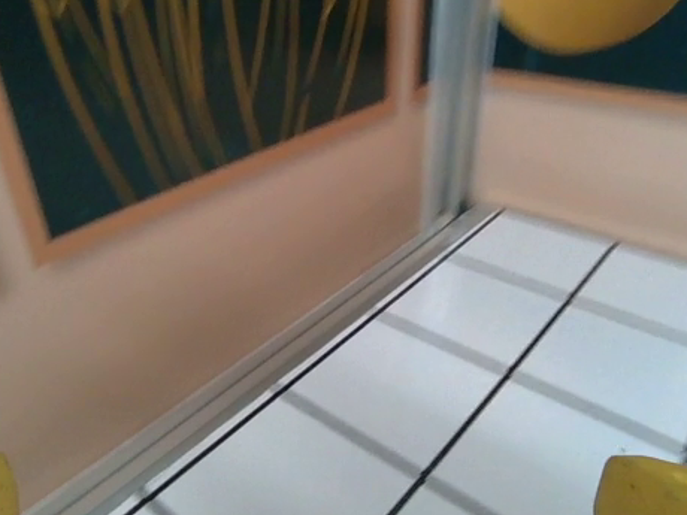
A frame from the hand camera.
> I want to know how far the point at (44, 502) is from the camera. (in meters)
~0.278 meters.
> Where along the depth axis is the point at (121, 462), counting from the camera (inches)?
~12.0 inches.
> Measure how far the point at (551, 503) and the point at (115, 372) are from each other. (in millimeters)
~247 millimeters.
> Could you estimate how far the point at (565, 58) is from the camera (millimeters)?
~510 millimeters.
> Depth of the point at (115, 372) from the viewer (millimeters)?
~340 millimeters.
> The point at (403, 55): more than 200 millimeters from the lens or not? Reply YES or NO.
YES.
